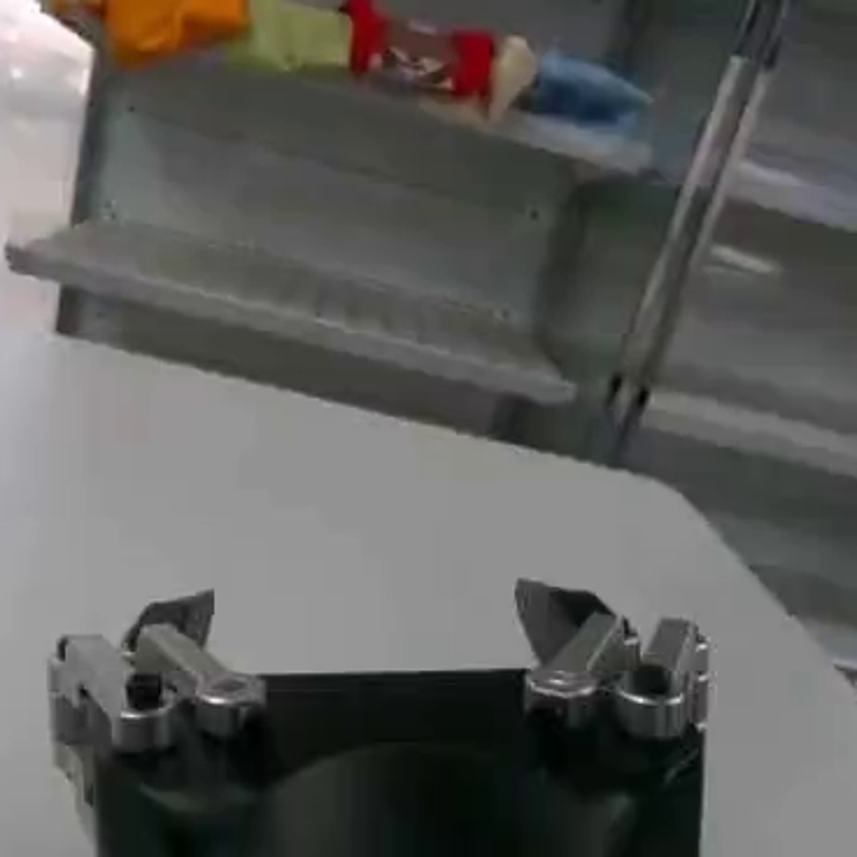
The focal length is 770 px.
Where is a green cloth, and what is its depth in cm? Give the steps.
Position in the image: (294, 40)
Endpoints: (243, 36), (350, 36)
Size in pixels = 350 − 243 = 107 px
Physical size ≈ 14.6 cm
Distance = focal length × physical size / size in pixels = 770 × 14.6 / 107 = 105.1 cm
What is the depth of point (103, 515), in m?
0.40
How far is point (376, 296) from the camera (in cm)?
143.4
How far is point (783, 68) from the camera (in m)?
1.37
